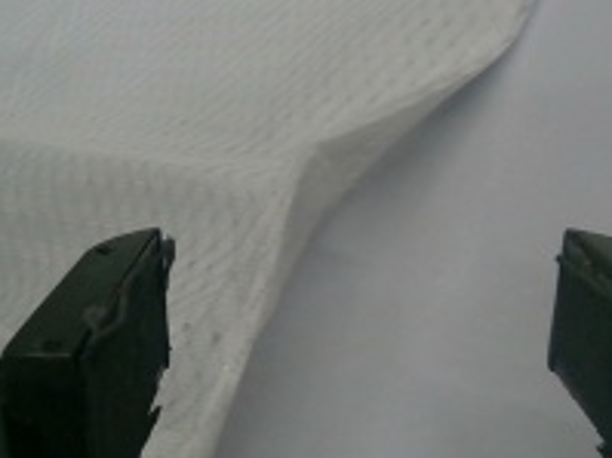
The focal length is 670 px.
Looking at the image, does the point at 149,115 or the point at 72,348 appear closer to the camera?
the point at 72,348

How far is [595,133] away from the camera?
6.61 inches

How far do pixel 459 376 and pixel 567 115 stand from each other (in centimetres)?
7.5

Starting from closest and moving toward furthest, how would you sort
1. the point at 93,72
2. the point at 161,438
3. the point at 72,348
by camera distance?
the point at 72,348 < the point at 161,438 < the point at 93,72

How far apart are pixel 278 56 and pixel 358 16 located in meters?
0.029

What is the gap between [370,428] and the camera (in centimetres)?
14.8

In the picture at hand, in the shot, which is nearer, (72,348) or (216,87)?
(72,348)

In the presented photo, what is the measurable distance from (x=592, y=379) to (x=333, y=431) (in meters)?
0.075

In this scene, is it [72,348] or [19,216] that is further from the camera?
[19,216]

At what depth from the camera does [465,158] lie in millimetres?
176

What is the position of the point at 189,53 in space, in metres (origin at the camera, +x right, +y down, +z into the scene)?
(-0.042, -0.063, 0.241)

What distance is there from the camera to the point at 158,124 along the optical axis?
22.5 cm

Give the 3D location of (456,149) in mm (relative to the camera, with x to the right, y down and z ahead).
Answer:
(40, -21, 179)

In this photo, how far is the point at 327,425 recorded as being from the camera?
0.498 feet

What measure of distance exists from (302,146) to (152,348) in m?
0.117

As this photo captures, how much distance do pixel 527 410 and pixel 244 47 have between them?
15.3 cm

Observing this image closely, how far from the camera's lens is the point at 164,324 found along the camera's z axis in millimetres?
96

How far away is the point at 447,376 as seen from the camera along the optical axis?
0.488 feet

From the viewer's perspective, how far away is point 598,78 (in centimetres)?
17.6

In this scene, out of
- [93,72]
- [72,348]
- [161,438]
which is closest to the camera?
[72,348]

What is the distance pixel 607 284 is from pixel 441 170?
9.5cm

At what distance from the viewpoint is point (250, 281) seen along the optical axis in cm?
17.8

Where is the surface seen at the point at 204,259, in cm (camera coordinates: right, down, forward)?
(-2.8, 0.9, 18.8)
